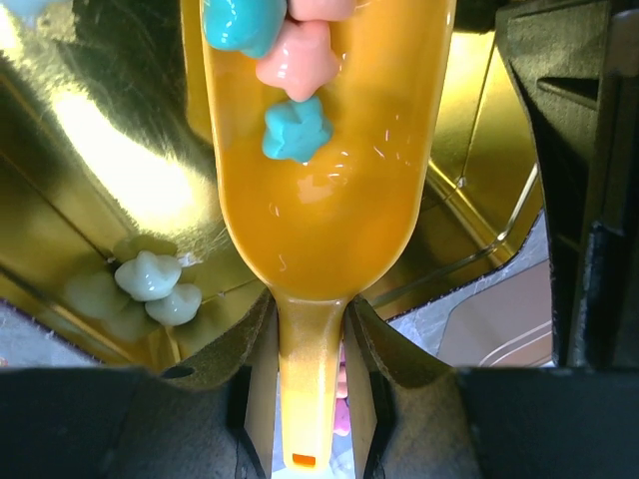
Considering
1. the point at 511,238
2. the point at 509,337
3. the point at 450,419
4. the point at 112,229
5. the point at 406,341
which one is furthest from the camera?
the point at 509,337

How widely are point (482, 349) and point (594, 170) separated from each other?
0.997ft

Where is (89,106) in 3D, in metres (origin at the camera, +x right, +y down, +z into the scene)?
(-0.070, -0.041, 0.118)

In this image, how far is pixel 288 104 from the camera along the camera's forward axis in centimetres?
10.8

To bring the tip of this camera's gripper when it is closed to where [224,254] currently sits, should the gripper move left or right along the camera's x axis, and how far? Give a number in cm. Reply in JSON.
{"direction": "left", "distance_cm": 4.4}

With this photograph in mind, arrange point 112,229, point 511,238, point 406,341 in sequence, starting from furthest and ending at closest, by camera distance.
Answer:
point 511,238 → point 112,229 → point 406,341

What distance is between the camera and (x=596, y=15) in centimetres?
9.2

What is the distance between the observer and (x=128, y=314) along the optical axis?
0.192 meters

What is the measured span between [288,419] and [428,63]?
12.6cm

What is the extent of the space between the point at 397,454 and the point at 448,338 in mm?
389

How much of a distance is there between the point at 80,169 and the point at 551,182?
0.503 ft

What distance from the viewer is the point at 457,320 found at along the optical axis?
0.380 metres

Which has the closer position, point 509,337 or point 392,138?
point 392,138

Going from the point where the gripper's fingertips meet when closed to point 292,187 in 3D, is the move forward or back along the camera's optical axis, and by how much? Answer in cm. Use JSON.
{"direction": "back", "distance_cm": 2.9}

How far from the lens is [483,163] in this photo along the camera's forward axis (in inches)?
7.98

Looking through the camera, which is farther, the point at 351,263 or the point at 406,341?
the point at 351,263

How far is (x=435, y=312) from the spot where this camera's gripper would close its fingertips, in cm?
25.2

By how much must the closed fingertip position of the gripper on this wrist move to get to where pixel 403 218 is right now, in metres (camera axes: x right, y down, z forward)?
(0.027, -0.027, -0.037)

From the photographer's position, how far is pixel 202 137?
0.473 ft

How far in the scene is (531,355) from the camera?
50.7cm

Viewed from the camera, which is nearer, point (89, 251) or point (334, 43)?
point (334, 43)

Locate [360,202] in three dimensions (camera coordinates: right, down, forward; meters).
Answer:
(0.013, -0.012, 0.117)

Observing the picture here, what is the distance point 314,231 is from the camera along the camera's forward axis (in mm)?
117

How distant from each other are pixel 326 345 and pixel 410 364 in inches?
1.99

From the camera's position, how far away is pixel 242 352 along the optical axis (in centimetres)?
8.6

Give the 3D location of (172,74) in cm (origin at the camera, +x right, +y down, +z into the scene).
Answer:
(-4.6, -5.3, 12.4)

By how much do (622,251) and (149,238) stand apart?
162 mm
